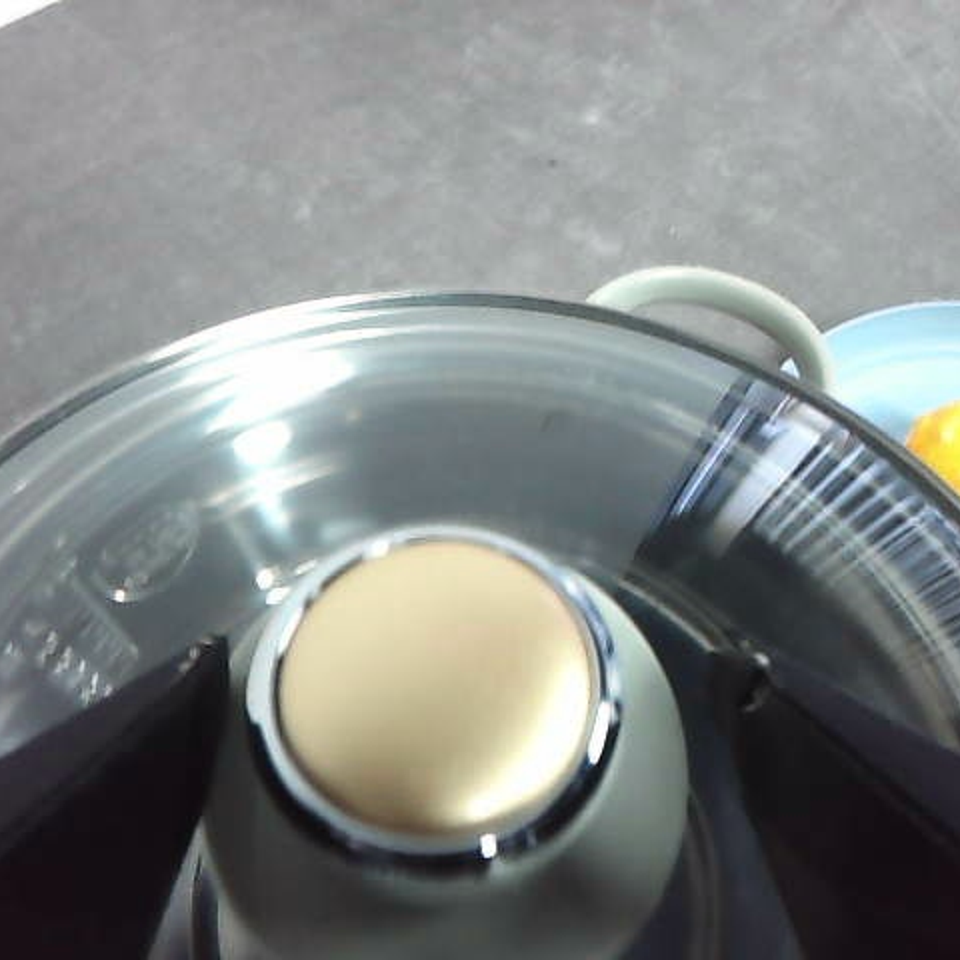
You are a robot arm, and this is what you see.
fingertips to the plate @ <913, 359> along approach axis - 10 in
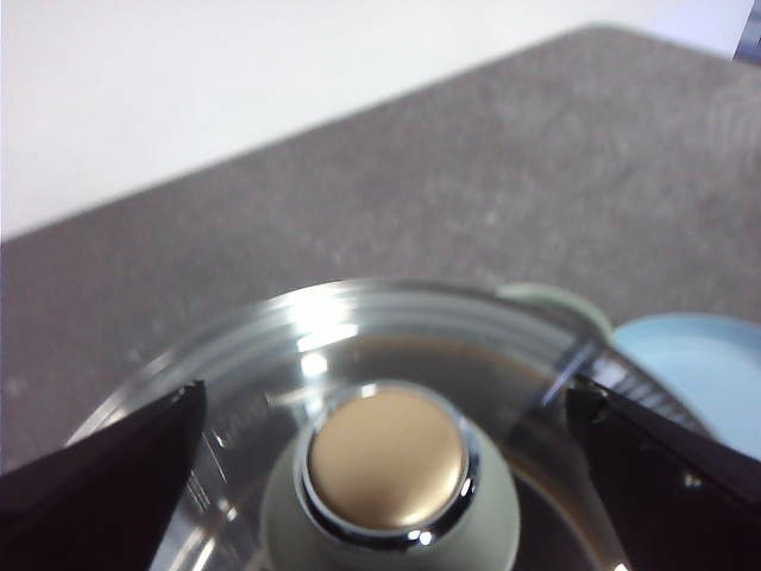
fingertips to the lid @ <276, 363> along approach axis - 4 in
